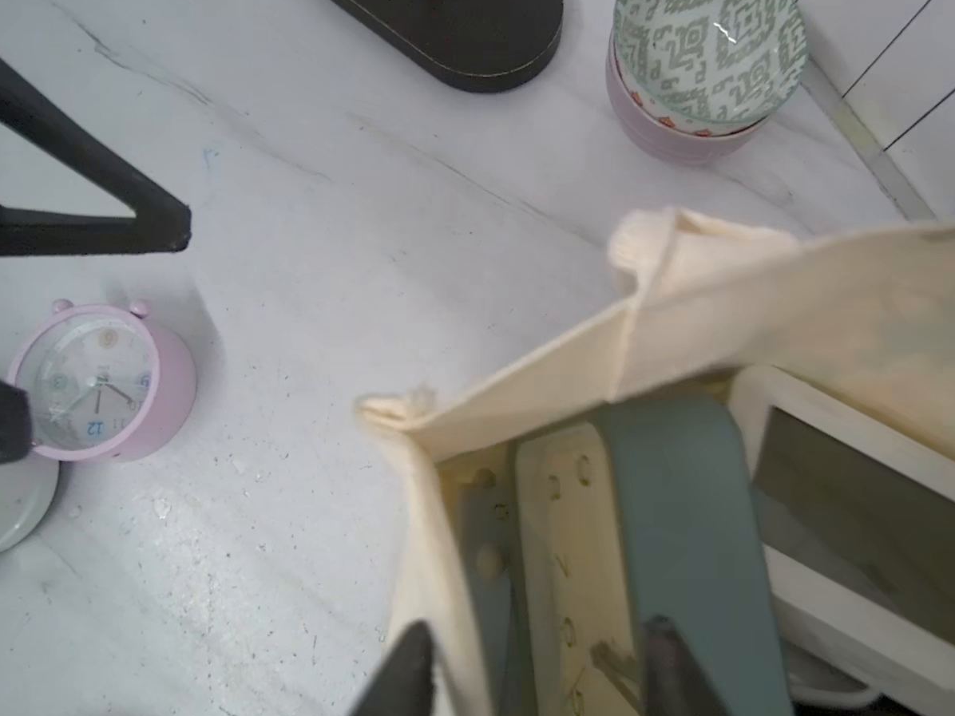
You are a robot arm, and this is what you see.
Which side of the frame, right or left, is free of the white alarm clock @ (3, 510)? right
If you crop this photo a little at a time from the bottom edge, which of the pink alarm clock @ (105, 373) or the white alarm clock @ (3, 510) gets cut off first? the white alarm clock
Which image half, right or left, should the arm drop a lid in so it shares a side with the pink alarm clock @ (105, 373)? left
